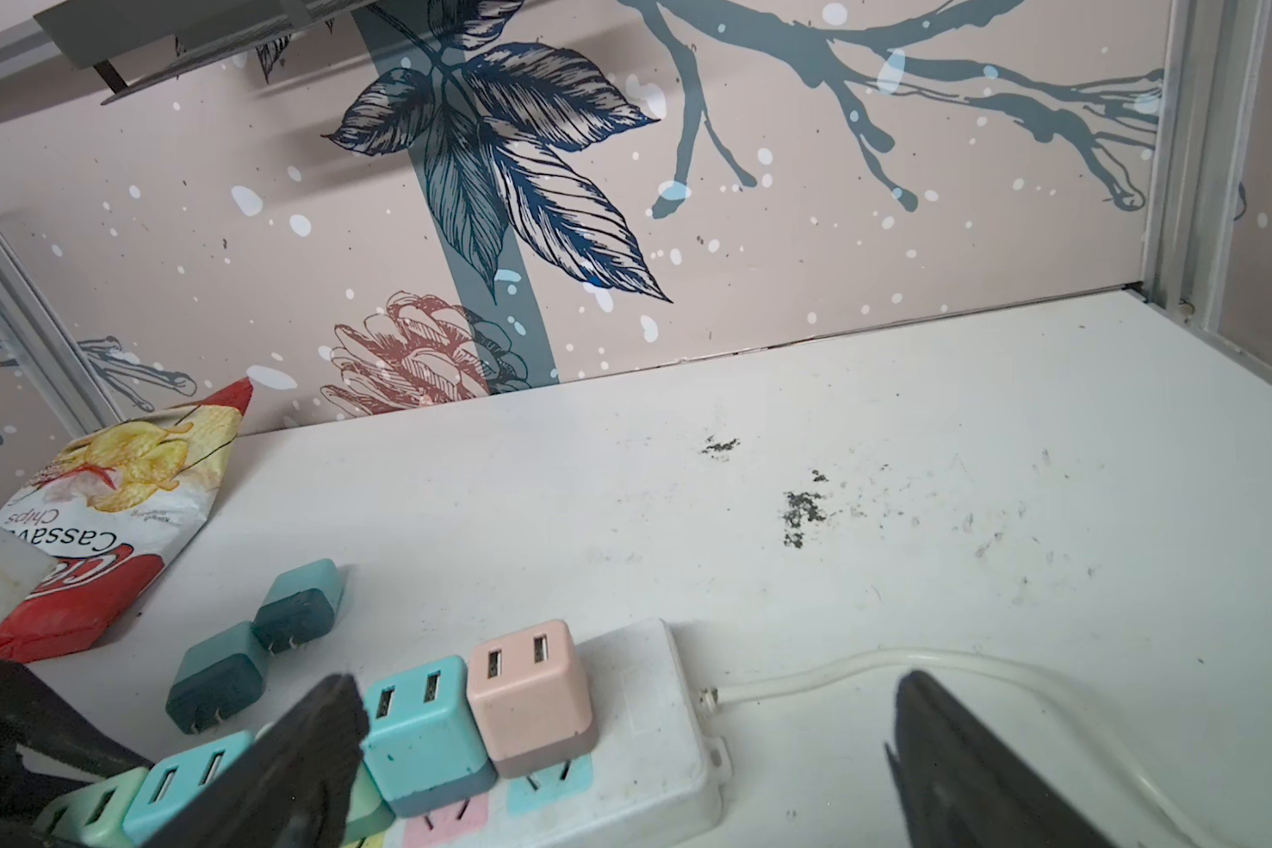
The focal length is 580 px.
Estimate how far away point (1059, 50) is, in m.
0.453
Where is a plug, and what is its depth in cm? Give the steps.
Pixel: (529, 687)
Opposite edges: (474, 718), (586, 681)
Size in pixels = sqrt((586 - 474)^2 + (718 - 681)^2) = 118 px
Physical size: about 4.3 cm
Depth = focal length * physical size / size in pixels = 580 * 4.3 / 118 = 21.1 cm
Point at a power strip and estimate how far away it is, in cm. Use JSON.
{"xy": [604, 809], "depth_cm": 21.6}
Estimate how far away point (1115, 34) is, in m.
0.442
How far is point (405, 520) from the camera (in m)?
0.461
